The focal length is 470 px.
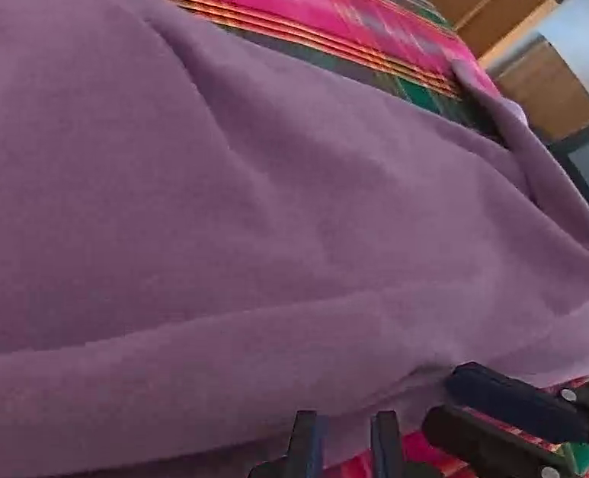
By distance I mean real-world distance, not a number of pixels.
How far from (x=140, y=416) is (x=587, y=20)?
4.688ft

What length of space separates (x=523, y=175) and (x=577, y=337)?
0.431 feet

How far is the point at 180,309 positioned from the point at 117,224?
31 mm

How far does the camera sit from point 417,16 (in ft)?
1.528

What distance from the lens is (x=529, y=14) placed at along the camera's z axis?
836 millimetres

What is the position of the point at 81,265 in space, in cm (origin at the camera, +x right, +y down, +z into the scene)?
(-5.9, 0.6, 12.1)

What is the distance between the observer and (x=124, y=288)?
0.126 metres

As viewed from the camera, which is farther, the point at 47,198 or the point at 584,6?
the point at 584,6

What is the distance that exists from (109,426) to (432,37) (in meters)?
0.473

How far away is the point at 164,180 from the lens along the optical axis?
0.148 m

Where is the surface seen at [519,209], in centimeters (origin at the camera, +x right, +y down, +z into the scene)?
(13.8, -2.1, 26.7)

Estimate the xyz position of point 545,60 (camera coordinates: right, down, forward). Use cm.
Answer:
(60.0, -46.5, 98.8)

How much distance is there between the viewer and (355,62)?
31.4cm

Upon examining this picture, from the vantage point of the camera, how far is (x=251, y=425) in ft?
0.386

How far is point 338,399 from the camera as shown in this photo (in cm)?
13.5

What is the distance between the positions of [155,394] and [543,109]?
1175 millimetres

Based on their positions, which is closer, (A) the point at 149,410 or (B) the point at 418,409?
(A) the point at 149,410

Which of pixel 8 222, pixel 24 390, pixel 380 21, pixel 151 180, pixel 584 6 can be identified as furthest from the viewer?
pixel 584 6

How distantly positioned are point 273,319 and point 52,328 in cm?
6.3

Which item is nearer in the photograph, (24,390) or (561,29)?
(24,390)

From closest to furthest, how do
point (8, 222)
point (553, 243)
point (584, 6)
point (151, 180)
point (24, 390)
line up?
point (24, 390) < point (8, 222) < point (151, 180) < point (553, 243) < point (584, 6)

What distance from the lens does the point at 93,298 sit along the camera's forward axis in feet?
0.394

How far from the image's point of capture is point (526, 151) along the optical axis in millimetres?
338
